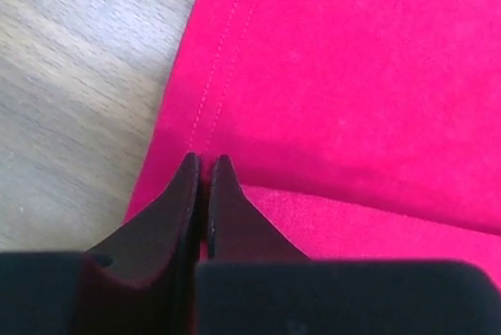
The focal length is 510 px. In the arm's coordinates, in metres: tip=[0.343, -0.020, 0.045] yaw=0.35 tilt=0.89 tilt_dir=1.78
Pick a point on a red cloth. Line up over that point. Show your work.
Red cloth: at (408, 58)
Spot straight below the gripper: (197, 157)
Offset right in the picture ~ 0.078 m
Offset up in the picture ~ 0.035 m
Picture right, in the arm's axes = (cos(yaw), sin(yaw)) = (cos(0.35), sin(0.35)) = (0.939, 0.343)
Picture up, in the arm's axes = (-sin(yaw), cos(yaw)) = (-0.343, 0.939)
Move = offset right * picture right + offset up * picture up = 0.078 * (0.939, 0.343) + 0.035 * (-0.343, 0.939) = (0.061, 0.060) m
New position = tip + move = (0.343, -0.020) + (0.061, 0.060) = (0.404, 0.040) m
Distance to move = sqrt(0.061**2 + 0.060**2) = 0.086 m
Lined up already (within 0.02 m)? 0.086 >= 0.02, so no
